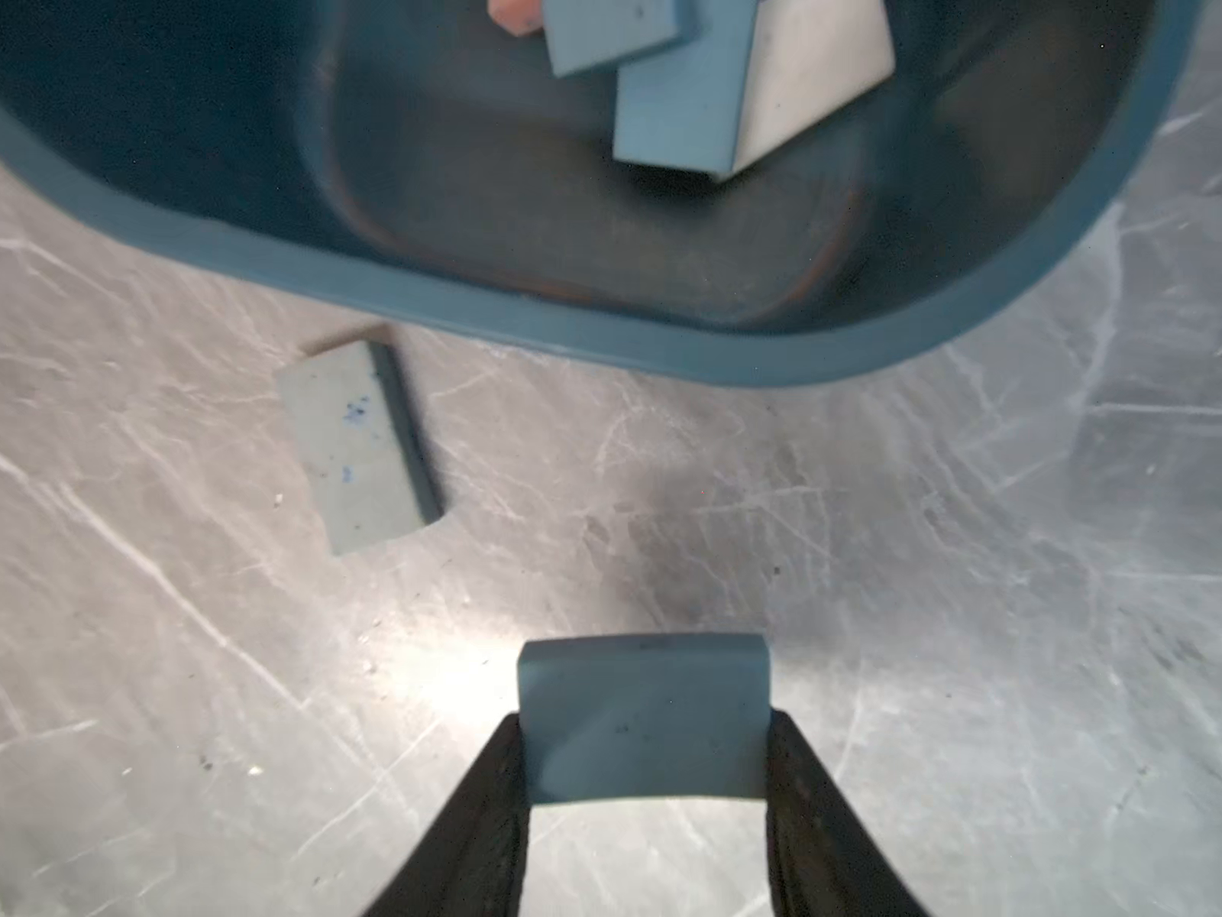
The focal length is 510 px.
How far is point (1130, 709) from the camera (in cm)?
13.0
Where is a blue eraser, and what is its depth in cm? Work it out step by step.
Position in the image: (682, 90)
Edges: (620, 71), (744, 88)
Span in the image = √((744 − 620)² + (88 − 71)²) = 125 px
Physical span ≈ 2.4 cm
Depth = focal length × physical span / span in the image = 510 × 2.4 / 125 = 9.8 cm
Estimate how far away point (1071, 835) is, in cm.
13.2
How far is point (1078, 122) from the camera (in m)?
0.064
